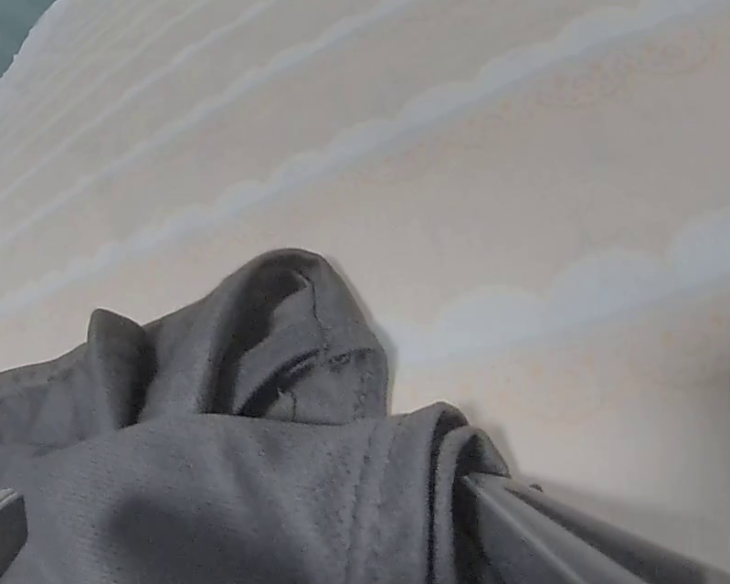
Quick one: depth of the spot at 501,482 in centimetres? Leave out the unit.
8.8
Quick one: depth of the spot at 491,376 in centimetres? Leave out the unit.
10.8
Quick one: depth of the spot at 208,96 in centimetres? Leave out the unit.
22.9
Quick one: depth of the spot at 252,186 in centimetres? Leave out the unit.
17.7
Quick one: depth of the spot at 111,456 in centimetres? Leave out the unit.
10.0
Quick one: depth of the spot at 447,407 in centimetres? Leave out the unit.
9.5
